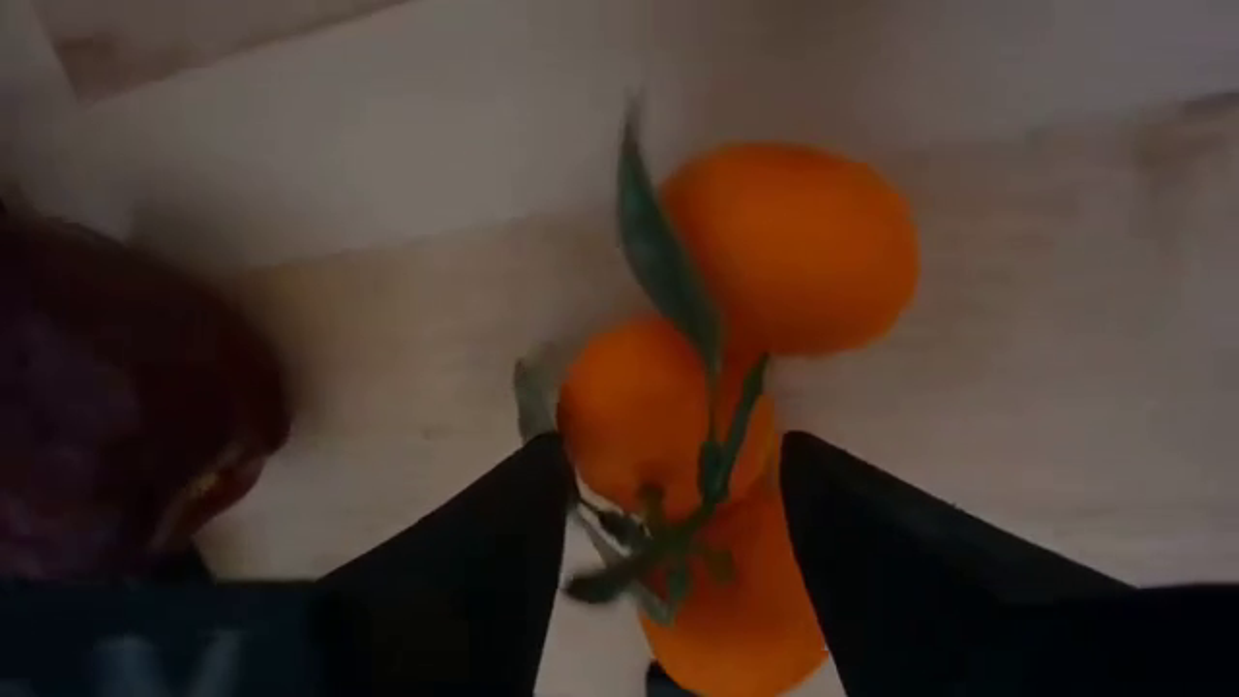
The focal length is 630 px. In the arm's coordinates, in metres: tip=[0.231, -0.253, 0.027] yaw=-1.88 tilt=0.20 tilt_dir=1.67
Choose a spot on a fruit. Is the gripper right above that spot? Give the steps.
Fruit: at (788, 215)
Where the gripper would land: (681, 463)
Offset right in the picture ~ 0.014 m
Offset up in the picture ~ 0.043 m
Picture right, in the arm's axes = (cos(yaw), sin(yaw)) = (cos(-1.88), sin(-1.88)) = (-0.304, -0.953)
Picture up, in the arm's axes = (-sin(yaw), cos(yaw)) = (0.953, -0.304)
Move = offset right * picture right + offset up * picture up = 0.014 * (-0.304, -0.953) + 0.043 * (0.953, -0.304) = (0.037, -0.026) m
New position = tip + move = (0.231, -0.253) + (0.037, -0.026) = (0.268, -0.279) m
Distance to move = sqrt(0.037**2 + (-0.026)**2) = 0.045 m
Lined up (within 0.02 m)? 0.045 >= 0.02, so no
